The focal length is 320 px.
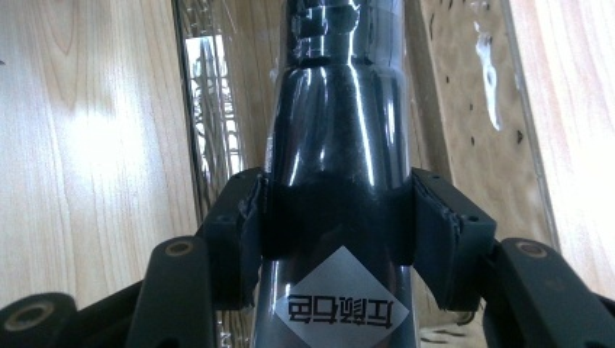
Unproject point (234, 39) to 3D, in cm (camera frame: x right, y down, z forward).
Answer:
(-5.0, -9.3, 21.8)

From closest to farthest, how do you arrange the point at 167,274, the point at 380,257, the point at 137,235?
the point at 167,274 < the point at 380,257 < the point at 137,235

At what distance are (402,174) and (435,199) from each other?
0.44 inches

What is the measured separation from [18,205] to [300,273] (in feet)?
0.744

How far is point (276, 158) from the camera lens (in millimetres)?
89

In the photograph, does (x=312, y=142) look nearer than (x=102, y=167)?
Yes

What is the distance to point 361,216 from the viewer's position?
0.268ft

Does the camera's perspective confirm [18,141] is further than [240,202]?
Yes

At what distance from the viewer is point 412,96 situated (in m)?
0.217

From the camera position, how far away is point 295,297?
0.082 metres

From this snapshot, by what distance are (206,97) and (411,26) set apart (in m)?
0.150

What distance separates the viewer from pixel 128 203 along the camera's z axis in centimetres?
20.9

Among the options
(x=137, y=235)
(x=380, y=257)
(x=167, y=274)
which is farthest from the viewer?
(x=137, y=235)

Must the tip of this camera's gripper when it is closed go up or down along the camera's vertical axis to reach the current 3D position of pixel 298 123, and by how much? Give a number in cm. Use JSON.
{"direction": "up", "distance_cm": 2.0}

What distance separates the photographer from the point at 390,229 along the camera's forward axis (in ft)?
0.273

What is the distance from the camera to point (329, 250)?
0.082m

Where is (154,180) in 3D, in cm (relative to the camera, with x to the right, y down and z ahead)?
(-10.2, 0.5, 21.0)

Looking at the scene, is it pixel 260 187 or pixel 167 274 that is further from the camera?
pixel 260 187

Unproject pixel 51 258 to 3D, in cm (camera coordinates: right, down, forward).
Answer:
(-16.8, 5.6, 20.5)

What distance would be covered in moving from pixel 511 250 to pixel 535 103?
8.10 inches

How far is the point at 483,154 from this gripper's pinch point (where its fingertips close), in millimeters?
113

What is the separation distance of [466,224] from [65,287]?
24.3 cm

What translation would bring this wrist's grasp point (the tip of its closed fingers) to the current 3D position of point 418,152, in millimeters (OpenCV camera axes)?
(67, -21, 103)

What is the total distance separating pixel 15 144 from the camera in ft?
0.688

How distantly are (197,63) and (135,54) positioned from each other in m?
0.043

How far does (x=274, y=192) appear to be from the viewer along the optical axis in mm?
88

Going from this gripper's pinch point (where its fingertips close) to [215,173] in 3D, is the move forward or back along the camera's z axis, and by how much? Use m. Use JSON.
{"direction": "forward", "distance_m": 0.099}
